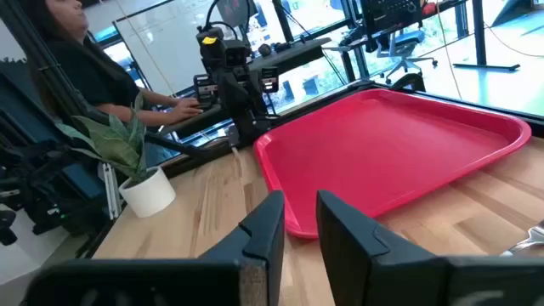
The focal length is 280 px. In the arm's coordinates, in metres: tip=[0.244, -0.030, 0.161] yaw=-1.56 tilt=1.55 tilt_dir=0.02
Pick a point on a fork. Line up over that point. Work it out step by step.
Fork: pixel (528, 242)
Where the gripper would land: below the picture
Gap right in the picture ≈ 0.162 m
Gap up in the picture ≈ 0.103 m
Picture right, in the arm's axes = (cos(yaw), sin(yaw)) = (cos(-1.56), sin(-1.56)) = (0.011, -1.000)
Picture up, in the arm's axes = (-sin(yaw), cos(yaw)) = (1.000, 0.011)
Move = gap right × picture right + gap up × picture up = 0.162 × (0.011, -1.000) + 0.103 × (1.000, 0.011) = (0.105, -0.161) m
Target = tip + move = (0.244, -0.030) + (0.105, -0.161) = (0.349, -0.191) m
Length of the move = √(0.105² + (-0.161)²) = 0.192 m
Lined up before moving (within 0.02 m)? 0.192 ≥ 0.02, so no
